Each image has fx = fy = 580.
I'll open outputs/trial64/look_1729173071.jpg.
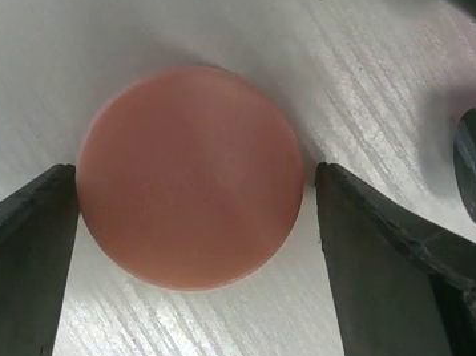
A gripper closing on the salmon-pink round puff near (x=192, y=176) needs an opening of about 5.5 centimeters.
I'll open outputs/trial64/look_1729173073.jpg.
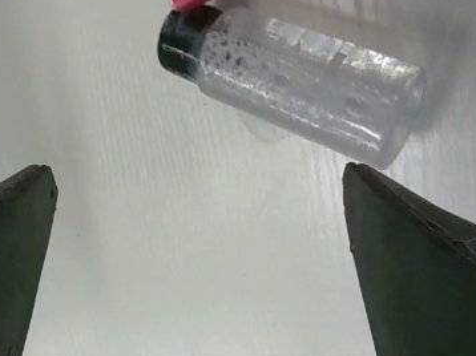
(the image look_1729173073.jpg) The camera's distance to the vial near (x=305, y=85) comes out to 18.8 centimeters.
